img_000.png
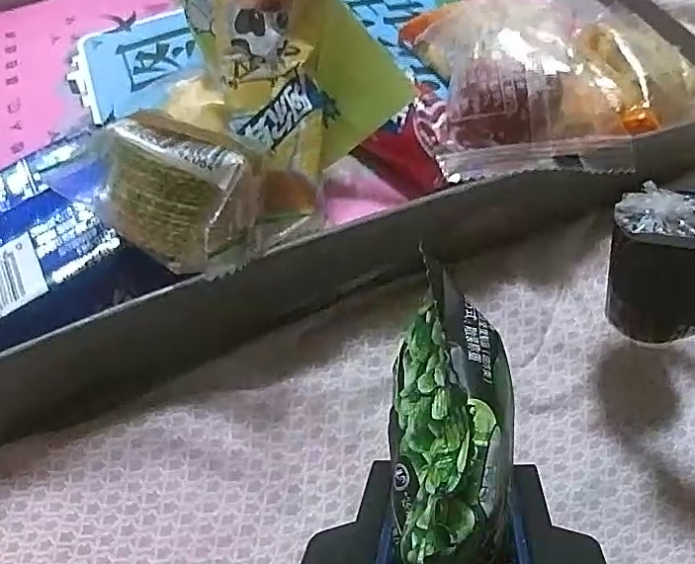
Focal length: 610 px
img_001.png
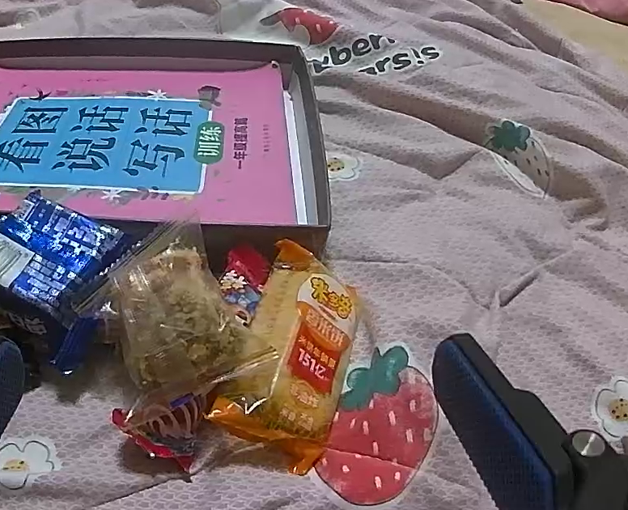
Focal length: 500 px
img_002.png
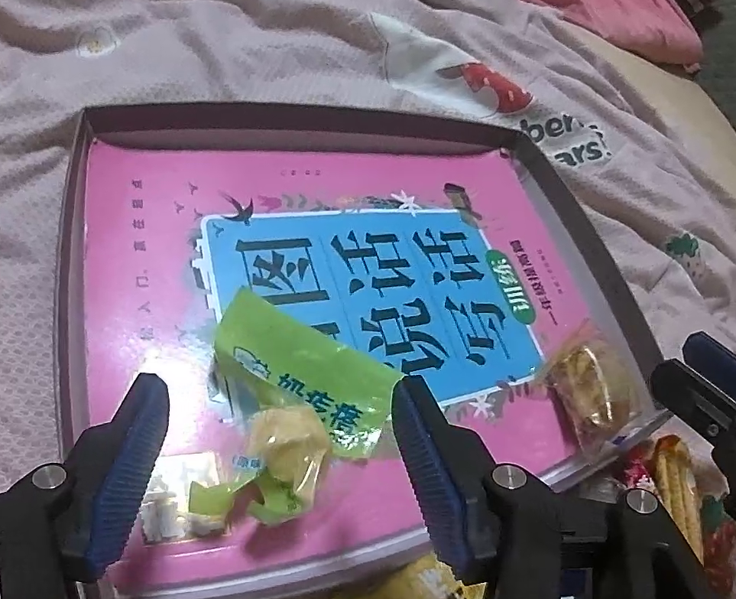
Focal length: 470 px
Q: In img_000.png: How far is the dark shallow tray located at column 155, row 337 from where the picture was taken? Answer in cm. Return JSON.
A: {"estimate_cm": 13.7}
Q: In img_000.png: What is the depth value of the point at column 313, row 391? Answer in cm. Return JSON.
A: {"estimate_cm": 15.2}
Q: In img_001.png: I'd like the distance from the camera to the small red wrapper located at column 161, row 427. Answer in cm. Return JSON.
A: {"estimate_cm": 18.2}
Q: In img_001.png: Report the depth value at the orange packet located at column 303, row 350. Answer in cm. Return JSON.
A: {"estimate_cm": 20.6}
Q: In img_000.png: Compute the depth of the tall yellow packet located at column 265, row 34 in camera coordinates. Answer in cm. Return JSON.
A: {"estimate_cm": 14.7}
